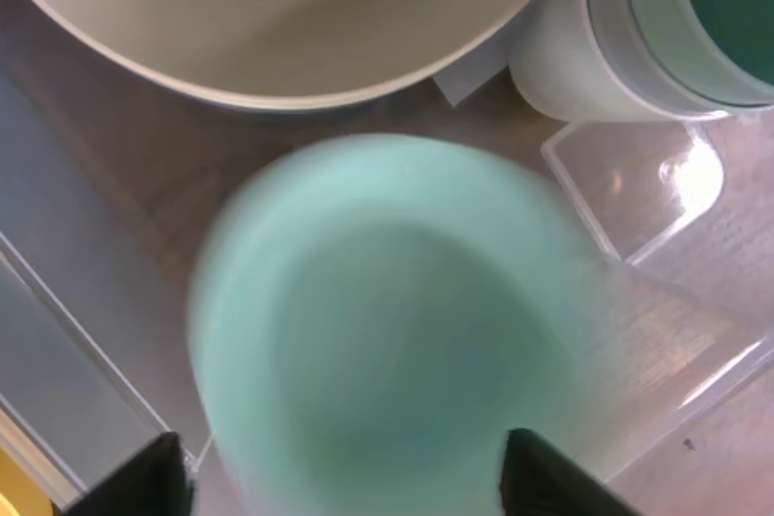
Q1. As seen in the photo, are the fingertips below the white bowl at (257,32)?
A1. yes

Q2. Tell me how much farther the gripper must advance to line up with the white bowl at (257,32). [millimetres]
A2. approximately 148 millimetres

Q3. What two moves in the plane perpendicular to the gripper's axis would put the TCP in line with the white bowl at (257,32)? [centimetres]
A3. left: 3.3 centimetres, up: 5.6 centimetres

